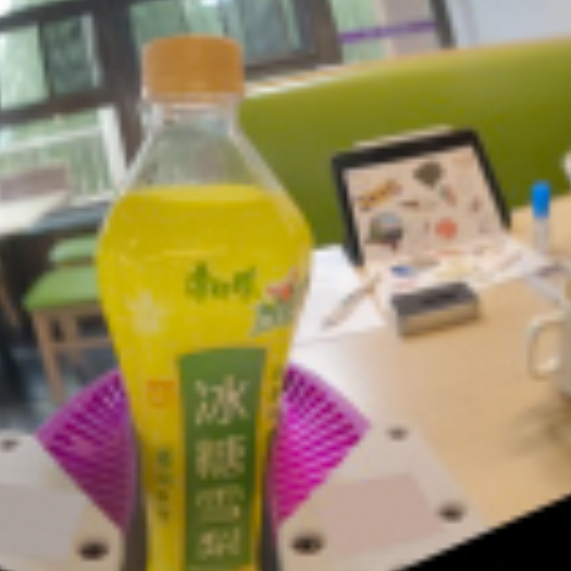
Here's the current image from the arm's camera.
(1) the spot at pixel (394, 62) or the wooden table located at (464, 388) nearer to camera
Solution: the wooden table located at (464, 388)
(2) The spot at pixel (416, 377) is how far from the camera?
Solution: approx. 38.8 cm
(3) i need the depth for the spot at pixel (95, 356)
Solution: approx. 226.7 cm
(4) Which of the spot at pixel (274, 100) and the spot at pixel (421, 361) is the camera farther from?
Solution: the spot at pixel (274, 100)
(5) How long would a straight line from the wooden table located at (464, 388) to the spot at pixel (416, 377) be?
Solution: approx. 4.7 cm
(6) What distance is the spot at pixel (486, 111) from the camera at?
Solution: approx. 119.7 cm
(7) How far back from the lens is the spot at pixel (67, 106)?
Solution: approx. 266.5 cm
